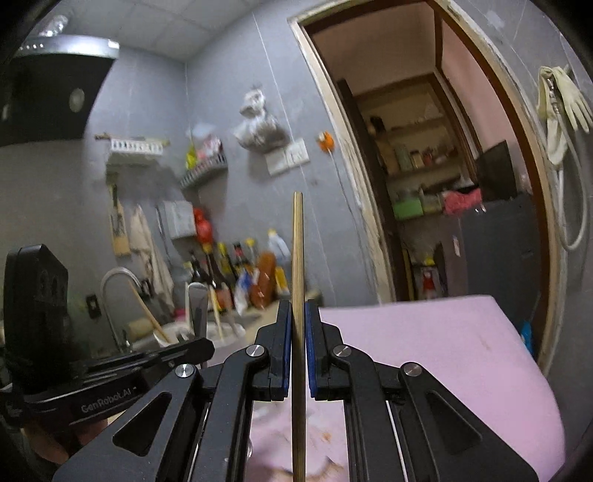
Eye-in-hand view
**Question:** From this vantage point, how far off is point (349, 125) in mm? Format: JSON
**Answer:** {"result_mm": 715}

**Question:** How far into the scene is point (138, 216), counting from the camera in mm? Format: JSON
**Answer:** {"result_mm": 764}

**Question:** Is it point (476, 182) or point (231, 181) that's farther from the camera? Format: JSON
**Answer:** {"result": "point (476, 182)"}

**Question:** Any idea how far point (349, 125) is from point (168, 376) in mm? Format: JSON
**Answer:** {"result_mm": 847}

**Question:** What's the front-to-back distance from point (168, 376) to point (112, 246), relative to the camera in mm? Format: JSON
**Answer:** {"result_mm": 607}

